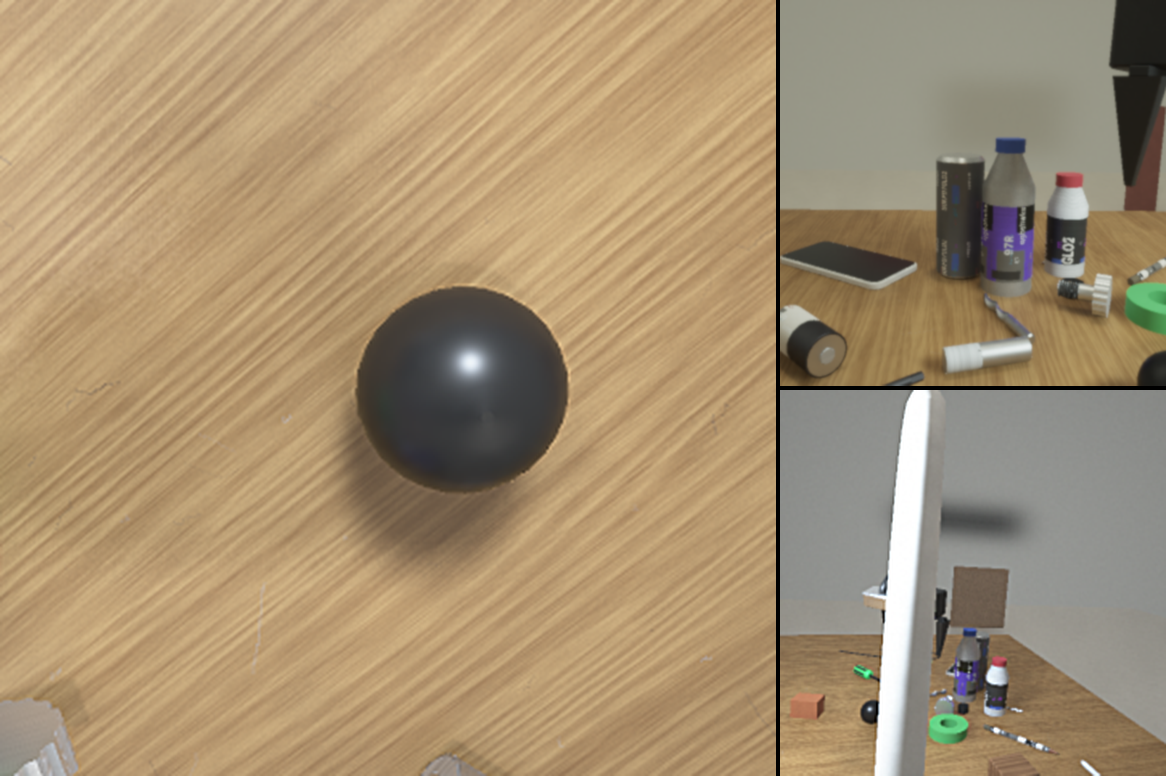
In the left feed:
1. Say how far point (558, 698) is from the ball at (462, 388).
That's roughly 10.8 centimetres.
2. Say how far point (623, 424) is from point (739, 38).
That's roughly 8.5 centimetres.
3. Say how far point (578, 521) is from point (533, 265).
That's roughly 6.2 centimetres.
